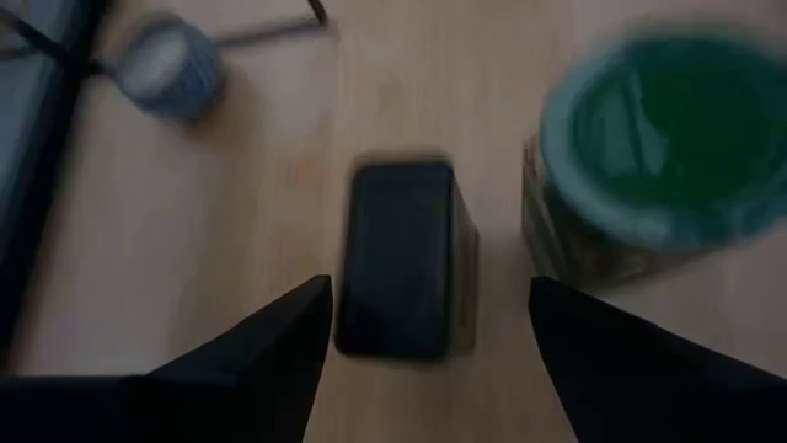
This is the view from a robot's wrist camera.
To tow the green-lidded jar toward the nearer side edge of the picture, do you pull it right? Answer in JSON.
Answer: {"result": "yes"}
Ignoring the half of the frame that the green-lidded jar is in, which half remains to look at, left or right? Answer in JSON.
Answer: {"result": "left"}
